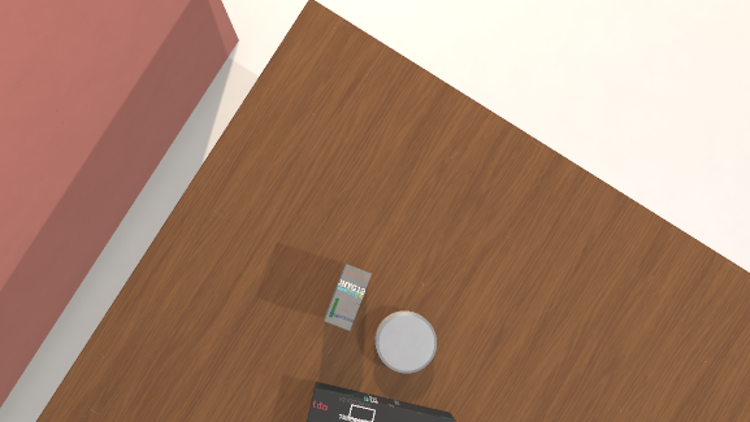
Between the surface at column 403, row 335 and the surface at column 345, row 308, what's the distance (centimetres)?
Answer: 11.9
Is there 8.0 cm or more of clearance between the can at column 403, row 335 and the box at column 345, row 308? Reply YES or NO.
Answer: NO
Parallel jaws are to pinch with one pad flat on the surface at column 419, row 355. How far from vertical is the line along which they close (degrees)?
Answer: 0
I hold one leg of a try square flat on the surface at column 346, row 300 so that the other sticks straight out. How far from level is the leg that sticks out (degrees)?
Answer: 90
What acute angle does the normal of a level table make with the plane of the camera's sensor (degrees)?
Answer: 85
